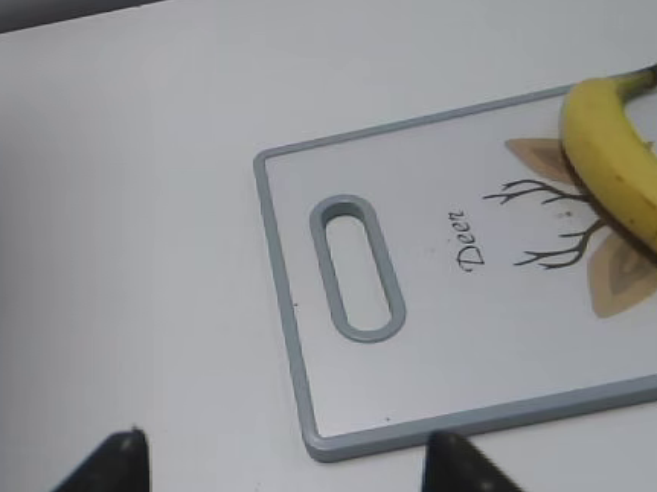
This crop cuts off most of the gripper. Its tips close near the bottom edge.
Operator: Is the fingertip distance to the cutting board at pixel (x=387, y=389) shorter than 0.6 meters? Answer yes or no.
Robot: yes
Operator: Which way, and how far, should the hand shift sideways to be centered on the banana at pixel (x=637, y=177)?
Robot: 0.186 meters to the right
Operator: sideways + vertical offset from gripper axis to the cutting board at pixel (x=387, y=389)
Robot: 0.056 meters to the right, then 0.105 meters down
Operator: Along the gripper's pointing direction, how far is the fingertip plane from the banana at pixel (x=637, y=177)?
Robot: 0.280 meters
